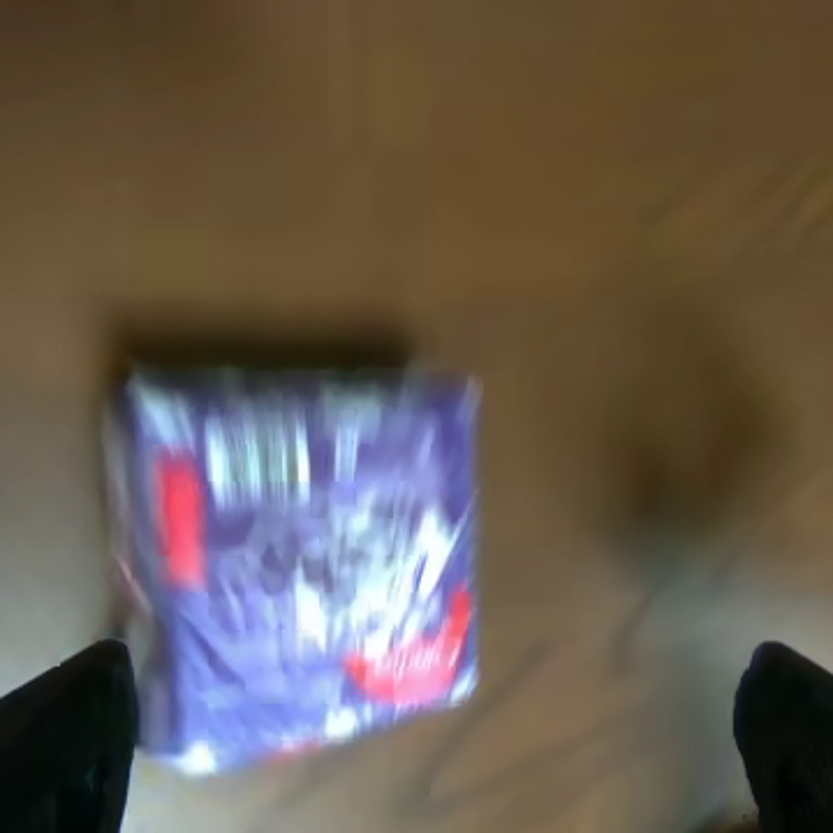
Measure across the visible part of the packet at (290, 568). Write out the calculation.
True size ≈ 16.7 cm
Edge pixels: (290, 334), (290, 750)
Apparent size = 750 - 334 = 416 px
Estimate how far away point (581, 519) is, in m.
0.425
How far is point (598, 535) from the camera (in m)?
0.432
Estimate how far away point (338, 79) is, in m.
0.339
